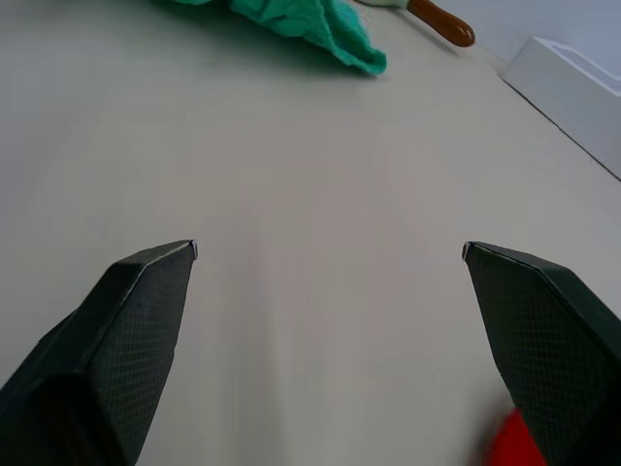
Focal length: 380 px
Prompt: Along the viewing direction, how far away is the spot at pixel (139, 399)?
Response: approximately 6.7 cm

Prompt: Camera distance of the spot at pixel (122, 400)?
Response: approximately 6.1 cm

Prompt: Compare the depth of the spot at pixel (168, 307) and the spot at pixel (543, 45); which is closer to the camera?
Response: the spot at pixel (168, 307)

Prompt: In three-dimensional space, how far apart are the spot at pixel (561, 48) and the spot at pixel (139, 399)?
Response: approximately 69.0 cm

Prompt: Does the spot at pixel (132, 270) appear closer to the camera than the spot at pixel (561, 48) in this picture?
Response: yes

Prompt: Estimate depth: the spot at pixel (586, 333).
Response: approximately 5.8 cm

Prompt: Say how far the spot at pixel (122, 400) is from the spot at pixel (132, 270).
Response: approximately 2.3 cm

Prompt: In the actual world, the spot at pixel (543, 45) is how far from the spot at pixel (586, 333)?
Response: approximately 62.8 cm

